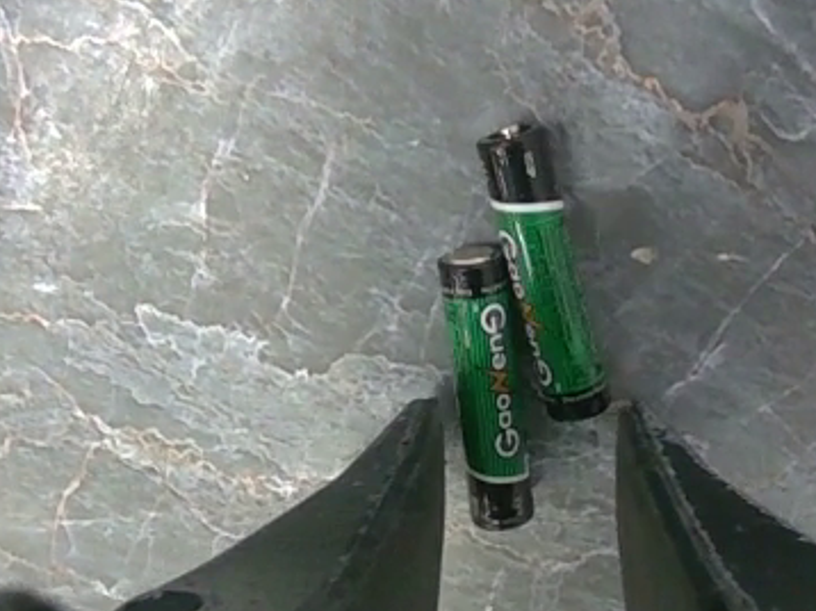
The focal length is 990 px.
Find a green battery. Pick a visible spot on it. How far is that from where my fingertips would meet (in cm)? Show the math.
Where the fingertips would meet: pixel (529, 417), depth ~ 15.0 cm
Green battery: pixel (513, 153), depth ~ 13.6 cm
Forward = object depth - fingertip depth = 13.6 - 15.0 = -1.4 cm
Right of the fingertips ~ -0.2 cm
Down from the fingertips ~ -3.8 cm
Distance = sqrt(forward**2 + right**2 + down**2) = sqrt((-1.4)**2 + (-0.2)**2 + (-3.8)**2) = 4.1 cm
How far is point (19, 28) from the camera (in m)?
0.137
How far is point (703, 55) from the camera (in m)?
0.136
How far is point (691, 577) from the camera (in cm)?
8.2
